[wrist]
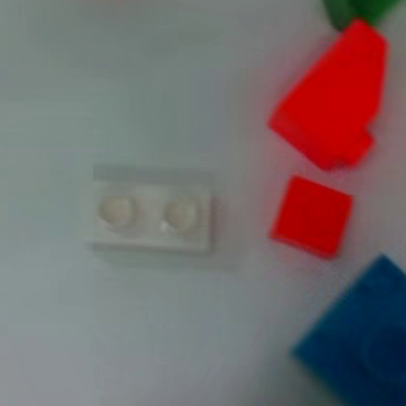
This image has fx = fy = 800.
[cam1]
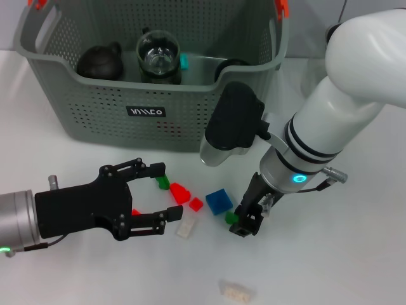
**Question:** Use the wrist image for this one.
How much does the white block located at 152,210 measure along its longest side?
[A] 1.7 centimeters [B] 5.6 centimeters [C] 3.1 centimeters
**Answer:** [C] 3.1 centimeters

